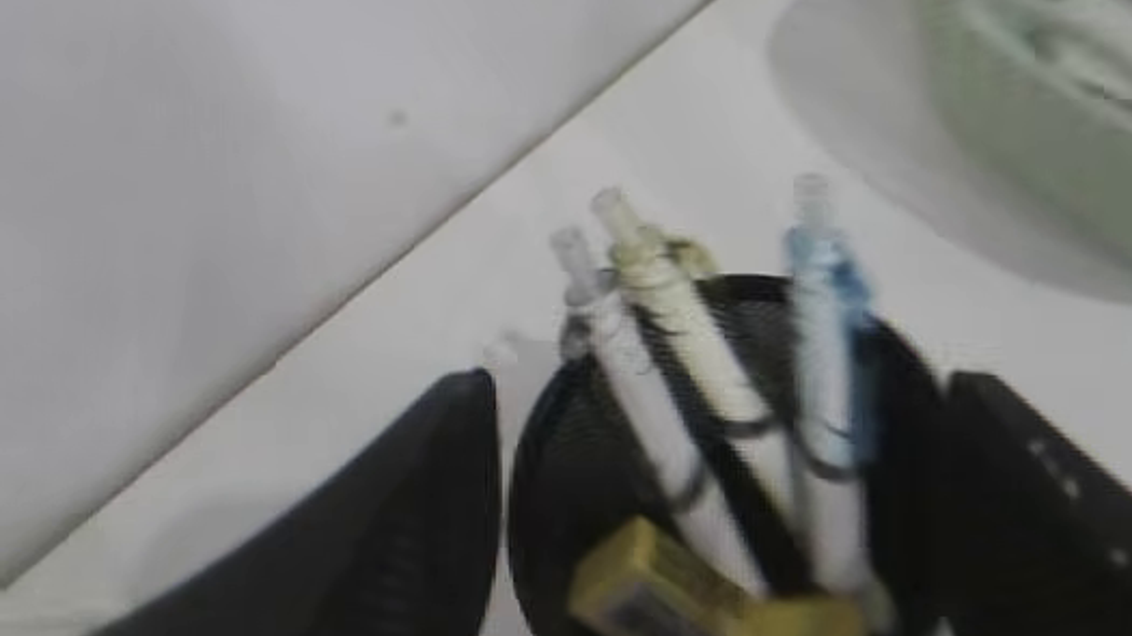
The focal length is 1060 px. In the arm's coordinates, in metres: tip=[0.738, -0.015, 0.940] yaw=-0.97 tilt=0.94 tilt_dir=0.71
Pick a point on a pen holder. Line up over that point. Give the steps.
Pen holder: pixel (583, 473)
Going straight down, the gripper lands at: (773, 591)
Error right in the picture ≈ -0.034 m
Error up in the picture ≈ 0.020 m
Picture right, in the arm's axes = (cos(yaw), sin(yaw)) = (cos(-0.97), sin(-0.97)) = (0.565, -0.825)
Picture up, in the arm's axes = (-sin(yaw), cos(yaw)) = (0.825, 0.565)
Move = error right * picture right + error up * picture up = -0.034 * (0.565, -0.825) + 0.020 * (0.825, 0.565) = (-0.003, 0.039) m
Goal = tip + move = (0.738, -0.015) + (-0.003, 0.039) = (0.735, 0.024) m
Length of the move = sqrt((-0.003)^2 + 0.039^2) = 0.039 m
Lined up already (within 0.02 m)? 0.039 >= 0.02, so no
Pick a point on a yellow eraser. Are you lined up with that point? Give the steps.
Yellow eraser: pixel (643, 591)
Going straight down, the gripper lands at: (773, 591)
Error right in the picture ≈ -0.022 m
Error up in the picture ≈ -0.002 m
Picture right, in the arm's axes = (cos(yaw), sin(yaw)) = (cos(-0.97), sin(-0.97)) = (0.565, -0.825)
Picture up, in the arm's axes = (-sin(yaw), cos(yaw)) = (0.825, 0.565)
Move = error right * picture right + error up * picture up = -0.022 * (0.565, -0.825) + (-0.002) * (0.825, 0.565) = (-0.014, 0.017) m
Goal = tip + move = (0.738, -0.015) + (-0.014, 0.017) = (0.724, 0.002) m
Length of the move = sqrt((-0.014)^2 + 0.017^2) = 0.022 m
Lined up (within 0.02 m)? 0.022 >= 0.02, so no
